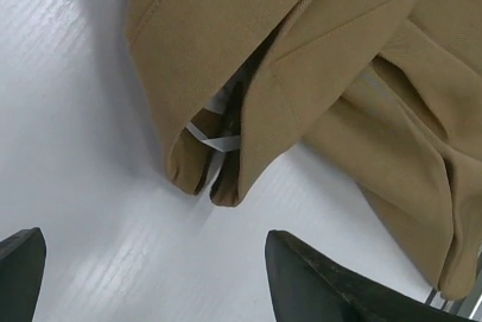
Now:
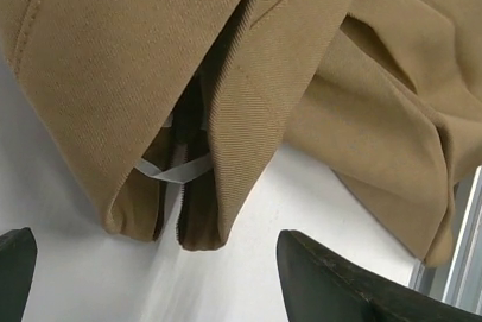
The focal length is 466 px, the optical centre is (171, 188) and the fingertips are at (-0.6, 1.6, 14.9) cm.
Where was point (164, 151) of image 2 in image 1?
[214, 126]
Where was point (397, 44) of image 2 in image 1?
[425, 88]
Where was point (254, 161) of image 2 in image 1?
[273, 144]
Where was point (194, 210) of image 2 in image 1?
[227, 175]
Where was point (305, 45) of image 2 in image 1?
[334, 72]
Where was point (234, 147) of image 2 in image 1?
[258, 130]
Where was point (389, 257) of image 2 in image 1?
[404, 277]
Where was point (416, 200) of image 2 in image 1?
[423, 220]
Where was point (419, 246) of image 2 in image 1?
[432, 271]
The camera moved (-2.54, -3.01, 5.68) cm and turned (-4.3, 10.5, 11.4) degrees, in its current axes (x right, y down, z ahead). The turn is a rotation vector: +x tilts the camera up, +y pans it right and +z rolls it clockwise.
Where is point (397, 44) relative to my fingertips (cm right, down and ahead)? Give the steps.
Match in image 1: (425, 88)
Lens distortion: small
Corrected for the turn = (425, 88) rotated by (4.3, -10.5, -11.4) degrees = (302, 22)
Shift in x = 302 - 397 = -95 px
Pixels from centre = 302 - 171 = 131 px
Depth = (focal length × move right - pixels from centre × move ahead) / shift = (466 × (-2.54) - 131 × 5.68) / (-95) = (-1183.64 - 744.08) / (-95) = -1927.72 / (-95) = 20.3 cm
Right of the camera = (x - centre x) × depth / focal length = (397 - 171) × 20.3 / 466 = 9.8 cm
Down from the camera = (y - centre y) × depth / focal length = (44 - 188) × 20.3 / 466 = -6.3 cm
Offset = (right, down, depth) - fingertips = (9.8, -6.3, 20.3) - (-0.6, 1.6, 14.9) = (10.4, -7.9, 5.4) cm
If I closed now, would that point be between the fingertips? no
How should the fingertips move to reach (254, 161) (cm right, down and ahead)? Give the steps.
Match in image 1: (273, 144)
Lens distortion: small
Corrected for the turn = (273, 144) rotated by (4.3, -10.5, -11.4) degrees = (173, 99)
Shift in x = 173 - 254 = -81 px
Pixels from centre = 173 - 171 = 2 px
Depth = (focal length × move right - pixels from centre × move ahead) / shift = (466 × (-2.54) - 2 × 5.68) / (-81) = (-1183.64 - 11.36) / (-81) = -1195 / (-81) = 14.8 cm
Right of the camera = (x - centre x) × depth / focal length = (254 - 171) × 14.8 / 466 = 2.6 cm
Down from the camera = (y - centre y) × depth / focal length = (161 - 188) × 14.8 / 466 = -0.9 cm
Offset = (right, down, depth) - fingertips = (2.6, -0.9, 14.8) - (-0.6, 1.6, 14.9) = (3.2, -2.5, -0.1) cm
If I closed now, would that point be between the fingertips? no
